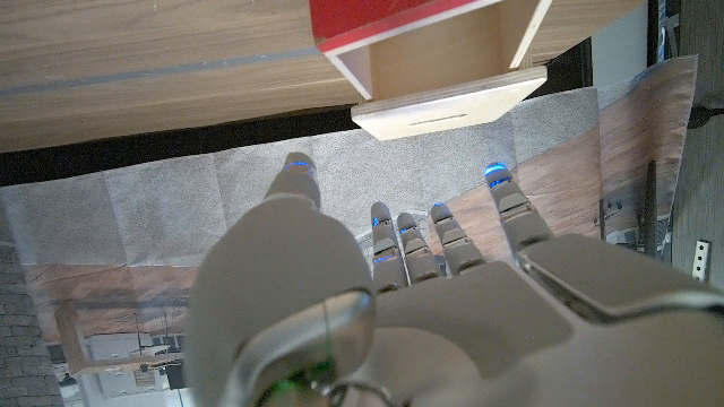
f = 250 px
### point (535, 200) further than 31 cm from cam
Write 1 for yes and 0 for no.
1

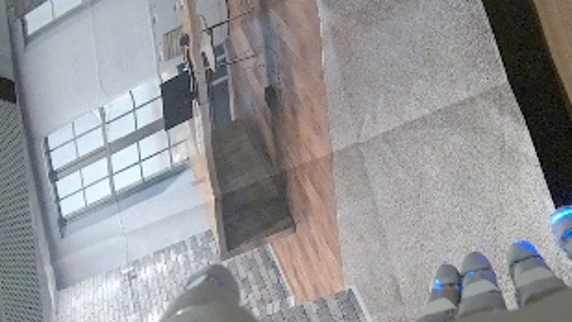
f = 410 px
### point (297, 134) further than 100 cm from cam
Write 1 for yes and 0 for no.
0

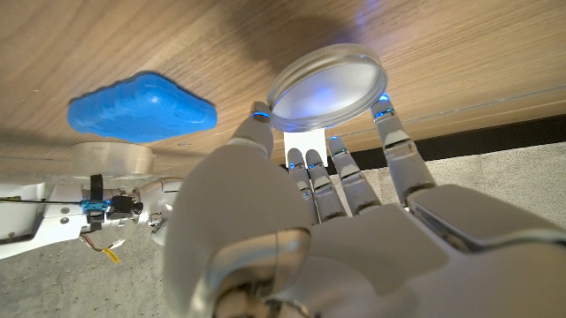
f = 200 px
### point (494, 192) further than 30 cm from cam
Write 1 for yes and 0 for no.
1

